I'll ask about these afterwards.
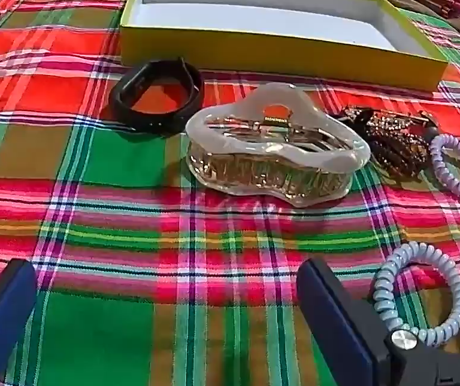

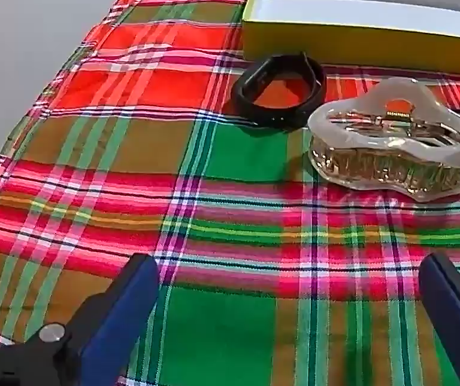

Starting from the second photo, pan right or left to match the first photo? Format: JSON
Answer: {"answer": "right"}
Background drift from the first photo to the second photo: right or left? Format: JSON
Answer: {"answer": "right"}
